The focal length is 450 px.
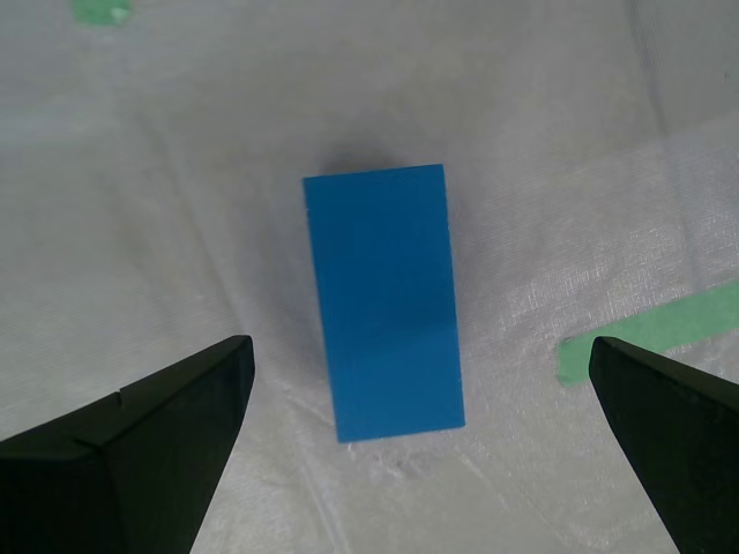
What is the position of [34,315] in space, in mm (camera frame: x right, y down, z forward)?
(-125, 12, 163)

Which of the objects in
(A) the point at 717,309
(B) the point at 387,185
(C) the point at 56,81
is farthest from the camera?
(A) the point at 717,309

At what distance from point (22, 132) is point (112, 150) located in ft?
0.099

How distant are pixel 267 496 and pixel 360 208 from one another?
0.123 metres

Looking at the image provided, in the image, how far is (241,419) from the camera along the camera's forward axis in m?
0.099

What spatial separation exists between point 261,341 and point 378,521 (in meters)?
0.086

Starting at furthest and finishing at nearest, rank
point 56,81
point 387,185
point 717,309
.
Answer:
point 717,309, point 56,81, point 387,185

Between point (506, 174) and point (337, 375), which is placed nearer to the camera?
point (337, 375)

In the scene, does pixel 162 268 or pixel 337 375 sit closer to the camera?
pixel 337 375

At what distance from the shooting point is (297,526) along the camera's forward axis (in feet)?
0.585

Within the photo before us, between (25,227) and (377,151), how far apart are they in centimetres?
12.6

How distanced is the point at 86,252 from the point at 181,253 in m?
0.034

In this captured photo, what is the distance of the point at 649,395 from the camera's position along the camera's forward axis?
0.085m

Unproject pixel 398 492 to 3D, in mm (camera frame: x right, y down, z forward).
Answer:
(8, 83, 178)

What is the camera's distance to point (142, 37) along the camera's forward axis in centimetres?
14.9

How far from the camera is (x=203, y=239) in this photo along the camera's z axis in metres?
0.160

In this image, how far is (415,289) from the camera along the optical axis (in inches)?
5.05

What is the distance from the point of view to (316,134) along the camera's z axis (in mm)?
156

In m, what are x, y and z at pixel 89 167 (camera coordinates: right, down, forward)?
(-0.100, -0.040, 0.155)

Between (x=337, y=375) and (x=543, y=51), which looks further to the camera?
(x=543, y=51)

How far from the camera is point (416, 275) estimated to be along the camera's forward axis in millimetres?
128

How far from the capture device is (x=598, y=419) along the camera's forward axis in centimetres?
17.7

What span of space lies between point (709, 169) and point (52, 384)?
10.05 inches
